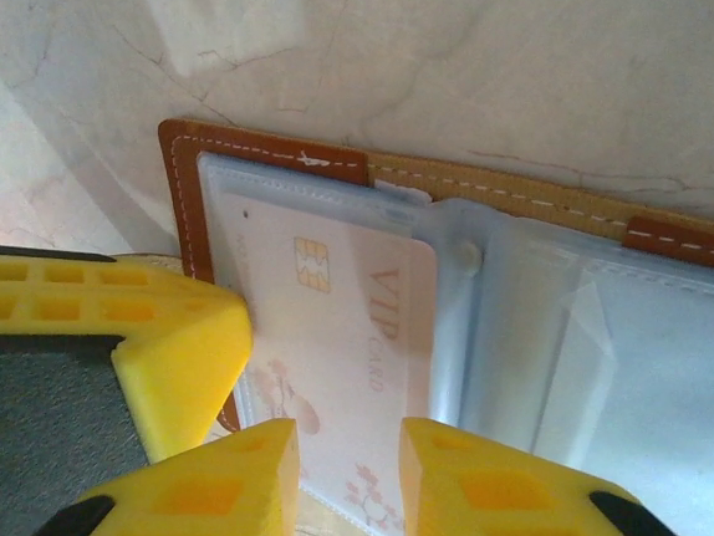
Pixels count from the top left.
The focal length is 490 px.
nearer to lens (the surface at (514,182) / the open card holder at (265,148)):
the surface at (514,182)
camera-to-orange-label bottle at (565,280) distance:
not visible
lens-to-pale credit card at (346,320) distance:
100 mm
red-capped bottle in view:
N
